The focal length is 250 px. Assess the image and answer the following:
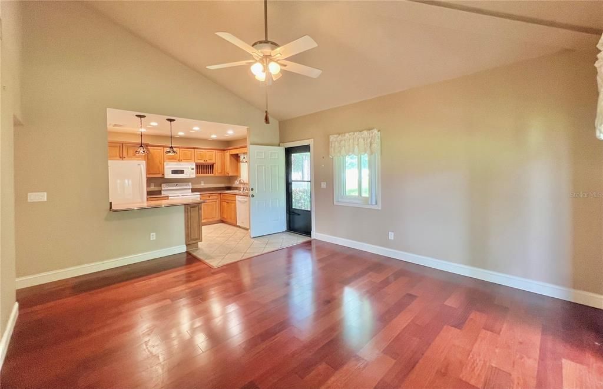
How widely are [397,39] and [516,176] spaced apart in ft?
6.99

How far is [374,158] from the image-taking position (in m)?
4.32

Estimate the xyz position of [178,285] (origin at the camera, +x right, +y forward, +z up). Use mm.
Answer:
(-1566, 3211, -1164)

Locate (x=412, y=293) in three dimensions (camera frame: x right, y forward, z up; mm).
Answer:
(1294, 2934, -1153)

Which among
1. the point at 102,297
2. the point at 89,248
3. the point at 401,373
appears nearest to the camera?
the point at 401,373

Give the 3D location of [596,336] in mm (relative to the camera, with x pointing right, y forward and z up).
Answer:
(2511, 2141, -1212)

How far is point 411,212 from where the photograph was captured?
392cm

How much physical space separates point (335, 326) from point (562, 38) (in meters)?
3.53

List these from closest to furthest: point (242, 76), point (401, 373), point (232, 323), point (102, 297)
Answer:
point (401, 373), point (232, 323), point (102, 297), point (242, 76)

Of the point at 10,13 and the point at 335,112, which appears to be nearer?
the point at 10,13

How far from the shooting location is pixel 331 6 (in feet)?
8.61

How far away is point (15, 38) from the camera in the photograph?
2688mm

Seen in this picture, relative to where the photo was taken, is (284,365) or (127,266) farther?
(127,266)

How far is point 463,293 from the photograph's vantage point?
2.92 meters

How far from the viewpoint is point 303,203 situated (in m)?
5.81

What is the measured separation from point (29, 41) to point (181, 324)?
3.89 m

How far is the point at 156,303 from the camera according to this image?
108 inches

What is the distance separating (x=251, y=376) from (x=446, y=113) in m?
3.78

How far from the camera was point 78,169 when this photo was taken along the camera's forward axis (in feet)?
11.5

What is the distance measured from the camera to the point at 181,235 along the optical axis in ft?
15.1

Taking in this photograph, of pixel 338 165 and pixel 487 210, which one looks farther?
pixel 338 165

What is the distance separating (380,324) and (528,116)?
2.87 m

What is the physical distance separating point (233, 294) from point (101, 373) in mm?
1326
